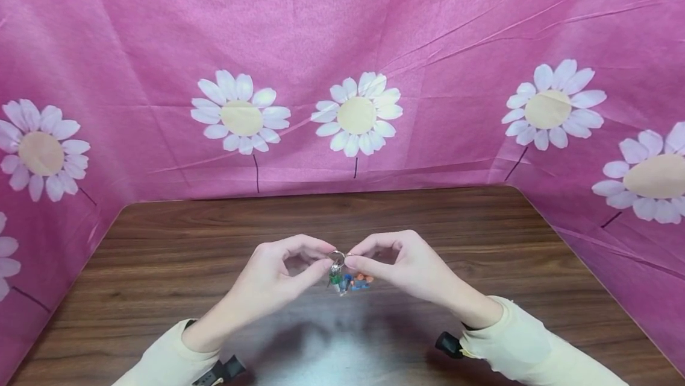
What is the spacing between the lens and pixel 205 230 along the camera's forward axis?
1.962 ft

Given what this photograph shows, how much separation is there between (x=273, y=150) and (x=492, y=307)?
1.626 ft

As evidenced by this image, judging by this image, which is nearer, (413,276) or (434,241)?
(413,276)

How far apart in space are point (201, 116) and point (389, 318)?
1.736ft

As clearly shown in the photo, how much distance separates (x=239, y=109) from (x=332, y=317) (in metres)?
0.445

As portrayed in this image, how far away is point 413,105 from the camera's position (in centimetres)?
56.1

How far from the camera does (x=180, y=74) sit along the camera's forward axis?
458mm

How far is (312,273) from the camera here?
310 millimetres

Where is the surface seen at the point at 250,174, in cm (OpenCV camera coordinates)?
(-21.5, -4.8, 63.4)

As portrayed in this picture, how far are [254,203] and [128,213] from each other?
29.4cm

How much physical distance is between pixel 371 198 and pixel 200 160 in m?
0.408

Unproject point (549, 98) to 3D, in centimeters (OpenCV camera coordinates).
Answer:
(40.0, -20.3, 57.3)

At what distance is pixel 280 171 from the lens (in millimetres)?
637

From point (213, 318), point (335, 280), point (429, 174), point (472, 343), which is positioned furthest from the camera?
point (429, 174)

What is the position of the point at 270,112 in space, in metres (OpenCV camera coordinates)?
(-0.137, -0.167, 0.523)

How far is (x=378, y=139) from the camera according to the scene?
60.3cm

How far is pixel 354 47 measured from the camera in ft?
1.529

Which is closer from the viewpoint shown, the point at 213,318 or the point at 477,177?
the point at 213,318

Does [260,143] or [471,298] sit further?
[260,143]

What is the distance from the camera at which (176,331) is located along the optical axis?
283 millimetres

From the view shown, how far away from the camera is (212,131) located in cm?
53.8

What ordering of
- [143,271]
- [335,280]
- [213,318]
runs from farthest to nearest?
[143,271]
[335,280]
[213,318]

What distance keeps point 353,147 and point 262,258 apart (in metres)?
0.387
